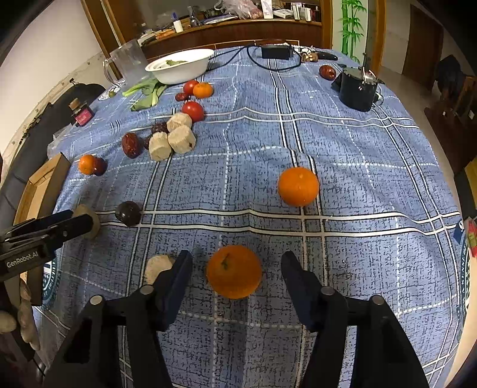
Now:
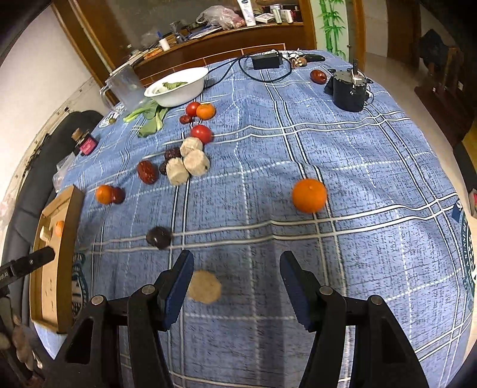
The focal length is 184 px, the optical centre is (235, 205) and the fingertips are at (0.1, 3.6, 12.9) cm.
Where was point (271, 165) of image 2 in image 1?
[260, 148]
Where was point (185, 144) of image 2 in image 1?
[173, 119]
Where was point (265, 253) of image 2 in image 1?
[237, 246]
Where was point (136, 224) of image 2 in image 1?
[111, 198]
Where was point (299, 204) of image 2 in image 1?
[285, 195]
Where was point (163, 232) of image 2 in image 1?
[132, 208]
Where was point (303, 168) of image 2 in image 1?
[295, 156]
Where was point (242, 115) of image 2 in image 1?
[239, 97]
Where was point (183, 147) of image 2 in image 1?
[170, 122]
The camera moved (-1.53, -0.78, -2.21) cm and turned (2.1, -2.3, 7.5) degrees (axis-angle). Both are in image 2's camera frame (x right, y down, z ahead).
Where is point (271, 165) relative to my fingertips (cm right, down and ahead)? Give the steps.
Same point in image 1: (260, 148)
Lens distortion: small
Corrected for the turn = (260, 148) rotated by (-2.1, 2.3, -7.5) degrees = (260, 152)
Disparity in y = 152 - 165 = -13 px
Pixels from centre = 152 - 205 = -53 px
Depth = (focal length * move down - pixels from centre * move ahead) / disparity = (184 * (-0.78) - (-53) * (-2.21)) / (-13) = (-143.52 - 117.13) / (-13) = -260.65 / (-13) = 20.0 cm
Right of the camera ~ 4.1 cm
Down from the camera ~ -4.6 cm
From the fingertips = (right, down, depth) - fingertips = (4.1, -4.6, 20.0) - (0.1, 3.6, 12.9) = (4.0, -8.2, 7.1) cm
Between the fingers? no
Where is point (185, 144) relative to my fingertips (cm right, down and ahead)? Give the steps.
Same point in image 1: (173, 119)
Lens distortion: too large to triangulate
Depth by eye ~ 22.7 cm
Right of the camera ~ -6.6 cm
Down from the camera ~ -8.1 cm
From the fingertips = (right, down, depth) - fingertips = (-6.6, -8.1, 22.7) - (0.1, 3.6, 12.9) = (-6.7, -11.7, 9.8) cm
Between the fingers? no
